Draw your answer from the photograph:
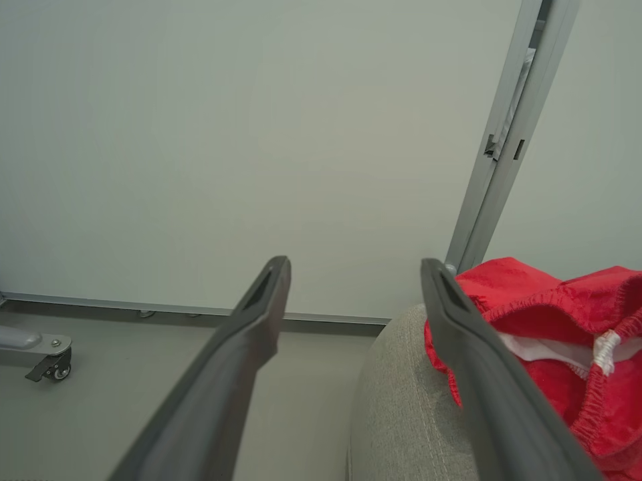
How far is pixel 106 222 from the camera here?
63.4 centimetres

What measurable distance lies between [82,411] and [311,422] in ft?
1.337

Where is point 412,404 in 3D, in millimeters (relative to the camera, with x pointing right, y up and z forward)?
(85, -151, 294)

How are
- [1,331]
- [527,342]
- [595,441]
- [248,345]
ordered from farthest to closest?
[1,331]
[527,342]
[595,441]
[248,345]

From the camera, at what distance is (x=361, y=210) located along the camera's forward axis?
1.997 ft

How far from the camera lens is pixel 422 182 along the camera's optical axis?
579 mm

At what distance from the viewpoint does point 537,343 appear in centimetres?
23.1

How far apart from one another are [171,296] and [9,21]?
1.718ft

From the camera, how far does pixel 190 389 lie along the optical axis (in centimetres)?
6.4

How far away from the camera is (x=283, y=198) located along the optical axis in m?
0.601

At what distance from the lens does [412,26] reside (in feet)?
1.517

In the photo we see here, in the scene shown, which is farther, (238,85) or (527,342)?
(238,85)

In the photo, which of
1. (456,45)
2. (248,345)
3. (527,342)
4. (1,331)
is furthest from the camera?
(1,331)

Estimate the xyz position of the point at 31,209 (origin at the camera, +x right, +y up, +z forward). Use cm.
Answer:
(-53.6, 5.8, 62.4)

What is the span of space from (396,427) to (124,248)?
606 mm

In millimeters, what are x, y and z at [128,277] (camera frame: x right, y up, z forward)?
(-397, -77, 698)

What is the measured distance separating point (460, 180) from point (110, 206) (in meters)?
0.640

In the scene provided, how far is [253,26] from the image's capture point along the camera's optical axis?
469 millimetres

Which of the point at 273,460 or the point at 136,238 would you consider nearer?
the point at 273,460

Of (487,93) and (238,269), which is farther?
(238,269)

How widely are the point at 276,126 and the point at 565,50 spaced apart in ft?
1.531

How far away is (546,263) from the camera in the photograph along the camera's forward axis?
646 mm

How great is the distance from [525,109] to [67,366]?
0.953 metres
